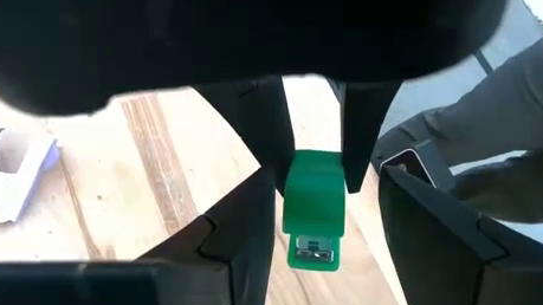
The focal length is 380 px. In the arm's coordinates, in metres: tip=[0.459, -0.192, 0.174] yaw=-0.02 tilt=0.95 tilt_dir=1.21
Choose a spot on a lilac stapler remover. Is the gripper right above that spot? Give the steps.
Lilac stapler remover: pixel (10, 167)
Going straight down, the gripper lands at: (316, 183)
Error right in the image ≈ -0.114 m
Error up in the image ≈ 0.045 m
Image right, in the arm's axes = (cos(yaw), sin(yaw)) = (cos(-0.02), sin(-0.02)) = (1.000, -0.020)
Image up, in the arm's axes = (-sin(yaw), cos(yaw)) = (0.020, 1.000)
Move = error right * image right + error up * image up = -0.114 * (1.000, -0.020) + 0.045 * (0.020, 1.000) = (-0.113, 0.047) m
New position = tip + move = (0.459, -0.192) + (-0.113, 0.047) = (0.346, -0.145) m
Distance to move = sqrt((-0.113)^2 + 0.047^2) = 0.122 m
Lined up (within 0.02 m)? 0.122 >= 0.02, so no
